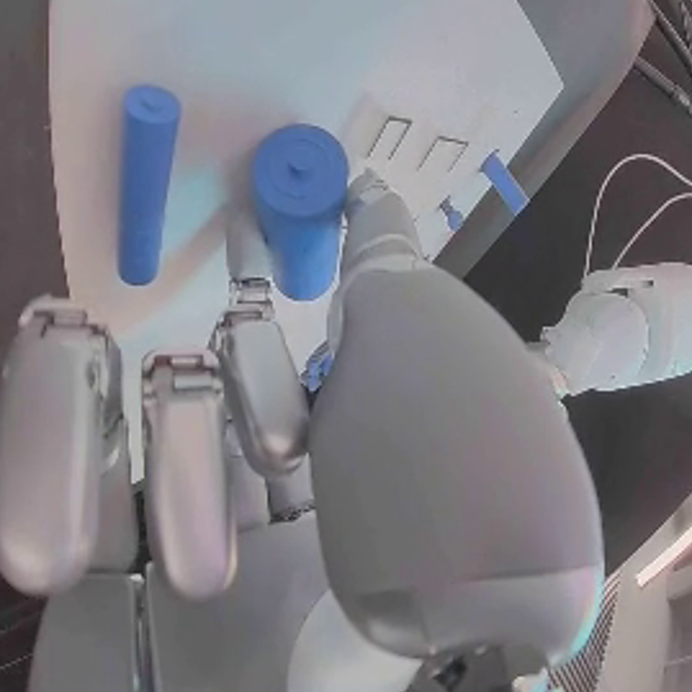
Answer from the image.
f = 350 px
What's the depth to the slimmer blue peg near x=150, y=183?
7.5 centimetres
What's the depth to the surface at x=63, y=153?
6.4 centimetres
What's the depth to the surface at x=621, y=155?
53.8 centimetres
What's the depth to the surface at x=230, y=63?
7.9 centimetres
